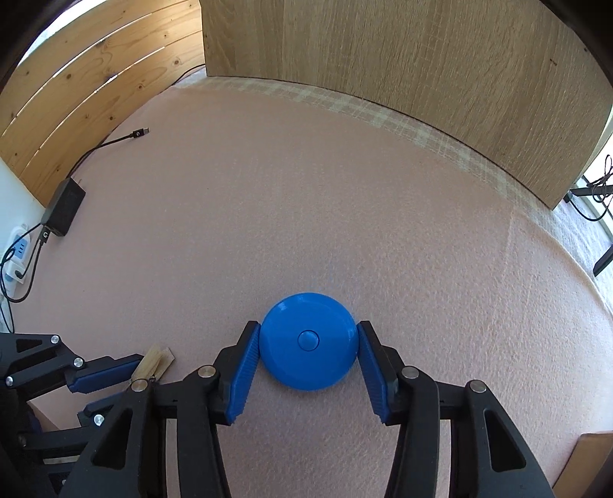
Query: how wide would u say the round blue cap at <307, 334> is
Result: 1.9 in
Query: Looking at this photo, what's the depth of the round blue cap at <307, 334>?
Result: 4.2 in
